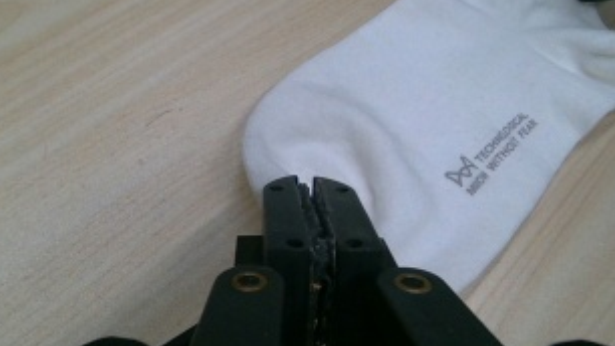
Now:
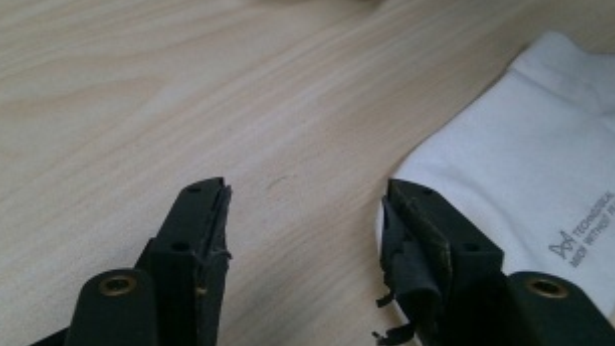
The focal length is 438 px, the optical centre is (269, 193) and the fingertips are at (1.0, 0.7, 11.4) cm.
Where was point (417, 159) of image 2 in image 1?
[297, 78]
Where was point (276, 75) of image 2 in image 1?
out of view
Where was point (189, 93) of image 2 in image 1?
[58, 19]
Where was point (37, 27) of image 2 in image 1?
out of view
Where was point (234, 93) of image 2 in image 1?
[113, 17]
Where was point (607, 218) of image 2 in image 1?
[516, 141]
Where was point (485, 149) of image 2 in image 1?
[383, 67]
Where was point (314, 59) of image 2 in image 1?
out of view
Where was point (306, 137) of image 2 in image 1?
[197, 65]
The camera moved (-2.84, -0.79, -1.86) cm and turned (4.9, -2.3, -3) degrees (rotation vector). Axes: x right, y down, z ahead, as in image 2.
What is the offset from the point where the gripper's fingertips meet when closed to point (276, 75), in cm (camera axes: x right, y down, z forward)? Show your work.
In image 1: out of view, so can't triangulate
Estimated depth ≈ 17.4 cm
Right of the camera = (x - centre x) · depth / focal length = (276 - 269) · 17.4 / 438 = 0.3 cm
Down from the camera = (y - centre y) · depth / focal length = (75 - 193) · 17.4 / 438 = -4.7 cm
Offset = (right, down, depth) - fingertips = (0.3, -4.7, 17.4) - (1.0, 0.7, 11.4) = (-0.7, -5.4, 6.0) cm
Between the fingers? no
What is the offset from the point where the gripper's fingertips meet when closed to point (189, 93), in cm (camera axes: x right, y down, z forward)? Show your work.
In image 1: (58, 19)
Lens distortion: small
With the camera's turn undone = (58, 19) rotated by (-4.9, 2.3, 3) degrees = (93, 54)
Disparity in x = 93 - 189 = -96 px
Pixels from centre = 93 - 269 = -176 px
Depth = (focal length · move right - pixels from centre · move ahead) / disparity = (438 · (-2.84) - (-176) · (-1.86)) / (-96) = (-1243.92 - 327.36) / (-96) = -1571.28 / (-96) = 16.4 cm
Right of the camera = (x - centre x) · depth / focal length = (189 - 269) · 16.4 / 438 = -3.0 cm
Down from the camera = (y - centre y) · depth / focal length = (93 - 193) · 16.4 / 438 = -3.7 cm
Offset = (right, down, depth) - fingertips = (-3.0, -3.7, 16.4) - (1.0, 0.7, 11.4) = (-4.0, -4.4, 5.0) cm
Between the fingers? no
